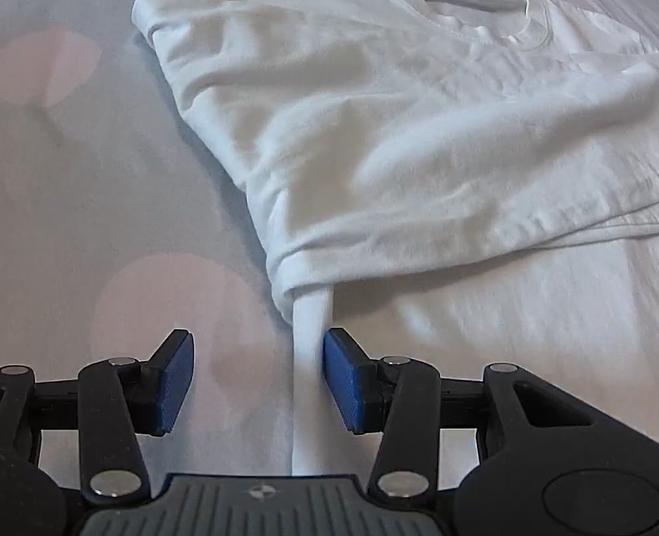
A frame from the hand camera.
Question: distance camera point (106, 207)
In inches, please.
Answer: Around 7.6 inches.

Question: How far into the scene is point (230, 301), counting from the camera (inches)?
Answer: 7.2 inches, roughly.

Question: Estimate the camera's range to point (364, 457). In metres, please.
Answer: It's roughly 0.160 metres from the lens.

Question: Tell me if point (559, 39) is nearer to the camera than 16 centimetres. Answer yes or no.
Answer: no

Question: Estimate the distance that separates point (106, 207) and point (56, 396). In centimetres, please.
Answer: Close to 12.6 centimetres.

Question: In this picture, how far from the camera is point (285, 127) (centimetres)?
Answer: Looks like 21.2 centimetres.

